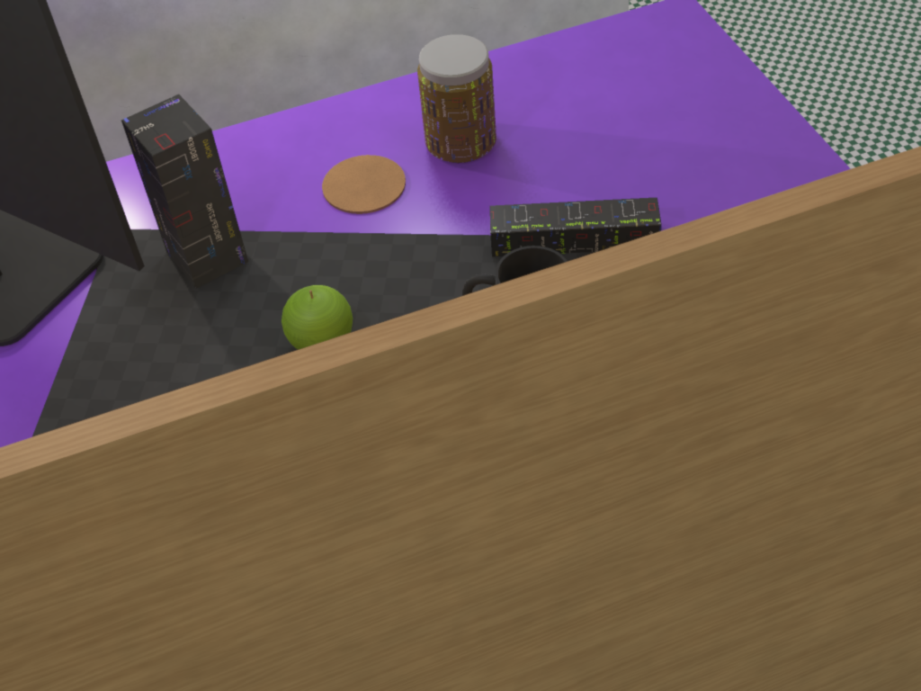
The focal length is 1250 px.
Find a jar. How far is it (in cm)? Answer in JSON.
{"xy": [457, 98], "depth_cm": 141.0}
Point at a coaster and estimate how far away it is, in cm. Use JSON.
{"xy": [363, 184], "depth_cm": 147.1}
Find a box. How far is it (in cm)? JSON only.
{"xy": [573, 224], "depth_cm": 135.6}
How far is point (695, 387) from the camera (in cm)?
80.6
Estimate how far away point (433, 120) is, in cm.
144.6
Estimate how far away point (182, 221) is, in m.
1.311
